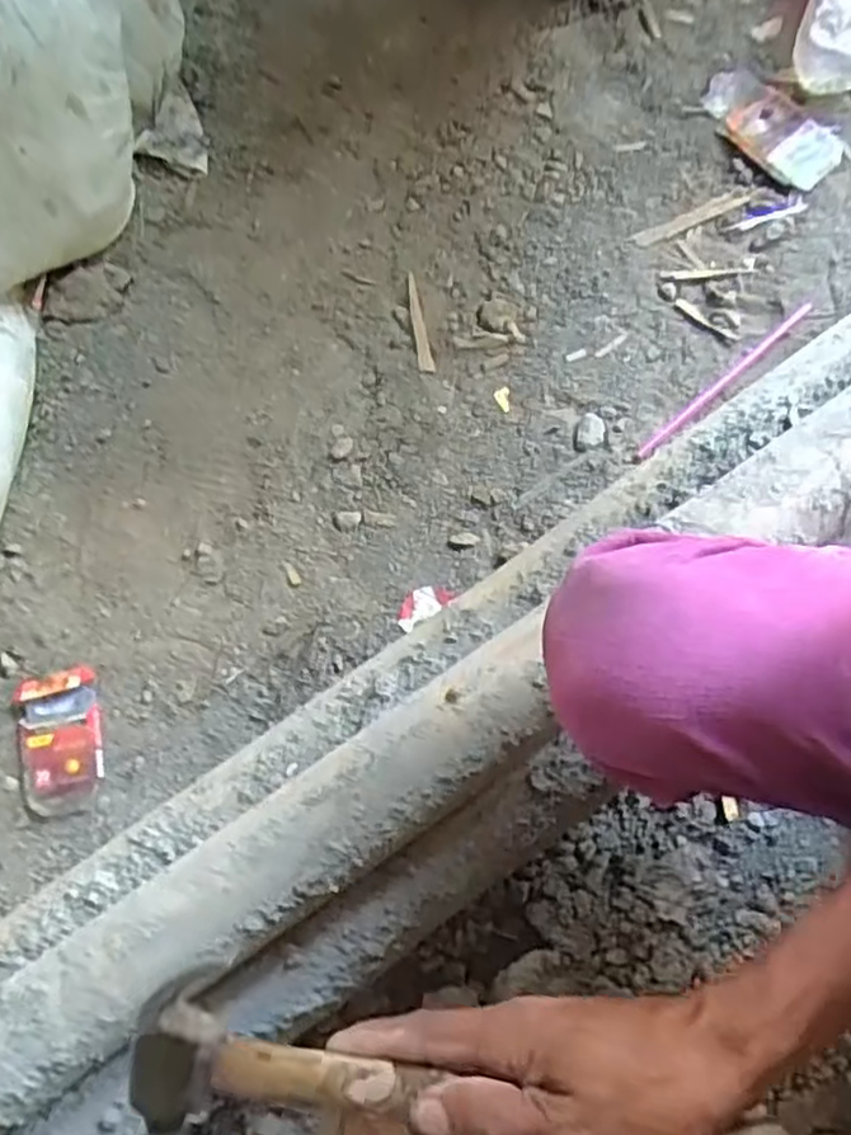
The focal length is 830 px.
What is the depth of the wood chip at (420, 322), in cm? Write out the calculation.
Edges: (408, 273), (430, 374)
Real size ~ 10.6 cm
Size in pixels = sqrt((430 - 408)**2 + (374 - 273)**2) = 103 px
Distance from the camera = focal length * real size / size in pixels = 830 * 10.6 / 103 = 85.4 cm
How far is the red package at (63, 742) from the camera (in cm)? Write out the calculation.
Edges: (52, 674), (67, 815)
Real size ~ 13.2 cm
Size in pixels = sqrt((67 - 52)**2 + (815 - 674)**2) = 142 px
Distance from the camera = focal length * real size / size in pixels = 830 * 13.2 / 142 = 77.2 cm
